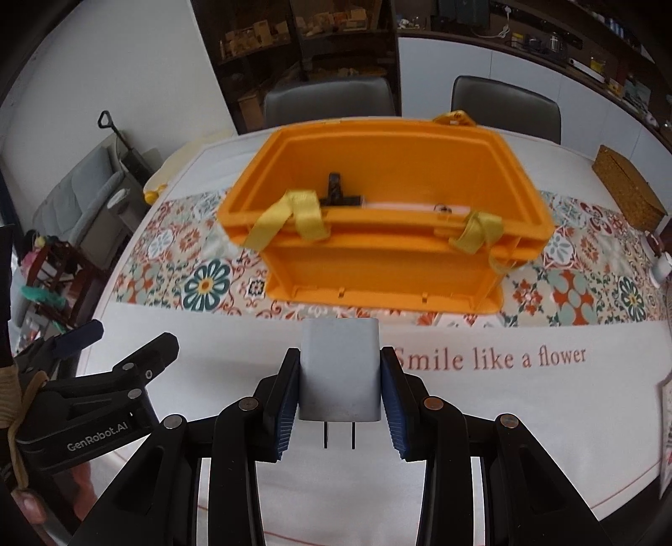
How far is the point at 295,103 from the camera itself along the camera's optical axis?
0.598 metres

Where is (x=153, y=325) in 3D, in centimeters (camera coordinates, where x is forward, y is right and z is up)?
(33.6, -30.1, -5.8)

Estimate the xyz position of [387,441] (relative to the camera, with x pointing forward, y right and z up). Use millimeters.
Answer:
(224, 48, -151)

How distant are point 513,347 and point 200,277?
0.451m

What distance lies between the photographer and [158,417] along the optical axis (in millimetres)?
258

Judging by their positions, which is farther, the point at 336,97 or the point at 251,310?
the point at 336,97

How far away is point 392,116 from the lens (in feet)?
1.930

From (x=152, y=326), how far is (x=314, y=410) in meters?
0.377

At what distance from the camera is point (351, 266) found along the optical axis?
0.835 ft

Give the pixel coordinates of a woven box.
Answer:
(630, 193)

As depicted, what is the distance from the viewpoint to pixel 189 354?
0.992 feet

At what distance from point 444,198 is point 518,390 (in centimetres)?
27.8

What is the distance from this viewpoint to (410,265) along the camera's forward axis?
238 millimetres

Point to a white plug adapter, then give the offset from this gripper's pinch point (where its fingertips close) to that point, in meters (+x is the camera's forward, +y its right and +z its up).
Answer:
[339,370], offset (-0.028, -0.001, 0.004)

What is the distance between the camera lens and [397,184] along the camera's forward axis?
33.9 cm

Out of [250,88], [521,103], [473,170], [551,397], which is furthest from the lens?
[250,88]

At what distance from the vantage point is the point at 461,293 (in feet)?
0.875

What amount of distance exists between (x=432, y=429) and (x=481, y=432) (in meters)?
0.017

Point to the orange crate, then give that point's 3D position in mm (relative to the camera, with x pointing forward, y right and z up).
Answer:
[378,269], at (253, 38, 20)

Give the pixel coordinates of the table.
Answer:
[546,441]

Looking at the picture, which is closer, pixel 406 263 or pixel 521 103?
pixel 406 263
